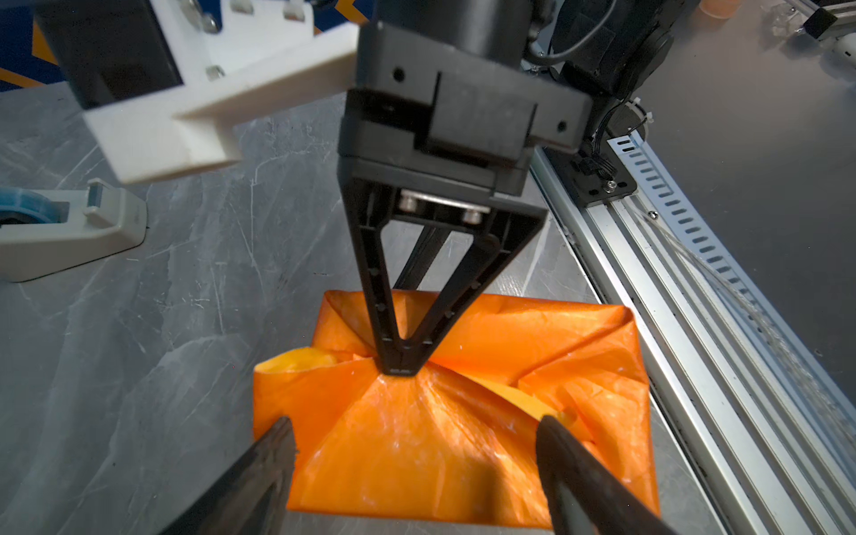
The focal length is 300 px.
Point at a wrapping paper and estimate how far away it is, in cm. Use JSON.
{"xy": [420, 446], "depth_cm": 11.3}
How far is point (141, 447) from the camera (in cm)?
22.0
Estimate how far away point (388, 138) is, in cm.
7.9
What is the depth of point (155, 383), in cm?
23.8
